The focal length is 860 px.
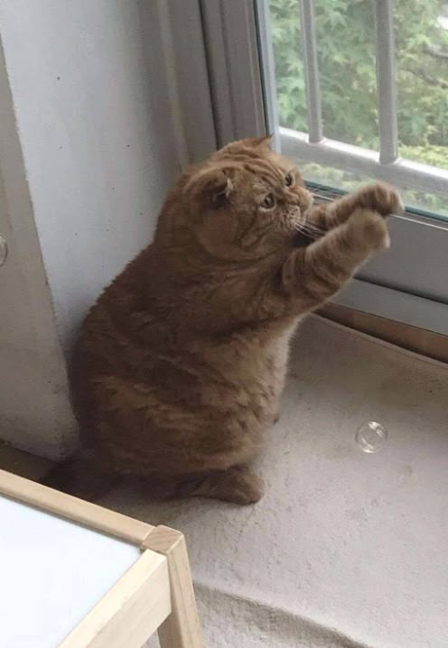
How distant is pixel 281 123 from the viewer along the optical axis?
1.57 metres

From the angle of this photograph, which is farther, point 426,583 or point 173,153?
point 173,153

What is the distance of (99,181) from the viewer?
140 cm

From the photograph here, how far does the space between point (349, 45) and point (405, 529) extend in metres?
0.80

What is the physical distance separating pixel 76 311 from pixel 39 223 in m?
0.20

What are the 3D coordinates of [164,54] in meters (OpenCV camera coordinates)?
(-0.10, -0.46, 1.47)

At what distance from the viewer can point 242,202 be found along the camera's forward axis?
116cm

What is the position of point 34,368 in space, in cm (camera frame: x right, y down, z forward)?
(-32, 8, 146)

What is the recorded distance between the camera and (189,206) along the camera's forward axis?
1188mm

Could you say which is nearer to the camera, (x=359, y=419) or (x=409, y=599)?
(x=409, y=599)

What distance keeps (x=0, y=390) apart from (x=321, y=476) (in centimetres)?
59

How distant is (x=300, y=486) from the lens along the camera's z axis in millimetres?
1439

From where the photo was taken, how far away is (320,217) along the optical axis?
1.31m

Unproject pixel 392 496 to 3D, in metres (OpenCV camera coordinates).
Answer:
(0.27, 0.28, 1.40)

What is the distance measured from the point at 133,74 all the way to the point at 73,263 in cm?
33

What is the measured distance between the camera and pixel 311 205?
4.16ft

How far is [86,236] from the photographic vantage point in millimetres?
1404

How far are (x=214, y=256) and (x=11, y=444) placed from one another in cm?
63

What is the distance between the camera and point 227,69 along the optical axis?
150 cm

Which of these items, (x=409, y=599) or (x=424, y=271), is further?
(x=424, y=271)

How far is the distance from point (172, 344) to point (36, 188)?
0.31 meters
